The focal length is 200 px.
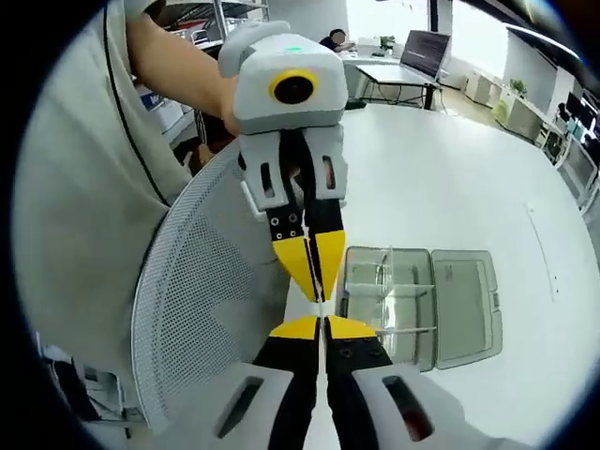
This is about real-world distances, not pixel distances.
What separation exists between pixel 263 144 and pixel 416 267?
0.260m

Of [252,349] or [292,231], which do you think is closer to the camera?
[292,231]

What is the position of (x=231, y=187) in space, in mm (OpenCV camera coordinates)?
(-119, -58, 262)

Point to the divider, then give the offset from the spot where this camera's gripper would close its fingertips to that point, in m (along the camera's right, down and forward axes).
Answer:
[406, 290], offset (0.108, 0.026, 0.101)

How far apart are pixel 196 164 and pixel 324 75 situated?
5.172ft

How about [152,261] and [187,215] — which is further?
[187,215]

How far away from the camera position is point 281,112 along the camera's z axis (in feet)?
0.356

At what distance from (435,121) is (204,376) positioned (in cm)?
87.4

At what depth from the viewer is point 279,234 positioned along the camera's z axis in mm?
124

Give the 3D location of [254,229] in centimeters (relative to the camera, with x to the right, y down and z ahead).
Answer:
(-9.2, 0.2, 29.4)

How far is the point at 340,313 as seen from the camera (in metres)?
0.251

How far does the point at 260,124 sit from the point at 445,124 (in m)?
0.707

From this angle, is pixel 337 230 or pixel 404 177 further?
pixel 404 177

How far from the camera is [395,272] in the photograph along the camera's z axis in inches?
10.76

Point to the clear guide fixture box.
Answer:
(389, 300)

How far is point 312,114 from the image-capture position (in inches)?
4.60

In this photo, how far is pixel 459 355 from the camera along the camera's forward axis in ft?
0.540

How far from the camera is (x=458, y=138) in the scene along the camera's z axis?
18.31 inches

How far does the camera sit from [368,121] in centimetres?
53.5
